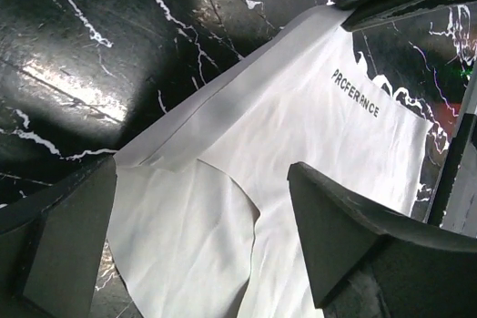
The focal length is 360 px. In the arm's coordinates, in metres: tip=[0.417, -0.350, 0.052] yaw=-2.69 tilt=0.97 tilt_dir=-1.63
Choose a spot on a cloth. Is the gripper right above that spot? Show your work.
Cloth: at (206, 249)
Spot straight below the gripper: (176, 162)
Offset right in the image ≈ 0.027 m
Offset up in the image ≈ -0.053 m
Image right, in the arm's axes = (cos(yaw), sin(yaw)) = (cos(-2.69), sin(-2.69)) = (-0.900, -0.436)
Image up, in the arm's axes = (-sin(yaw), cos(yaw)) = (0.436, -0.900)
Move = offset right × image right + offset up × image up = 0.027 × (-0.900, -0.436) + (-0.053) × (0.436, -0.900) = (-0.047, 0.036) m
Goal = tip + move = (0.417, -0.350) + (-0.047, 0.036) = (0.370, -0.314) m
Length of the move = √((-0.047)² + 0.036²) = 0.059 m
Lined up (within 0.02 m)? 0.059 ≥ 0.02, so no
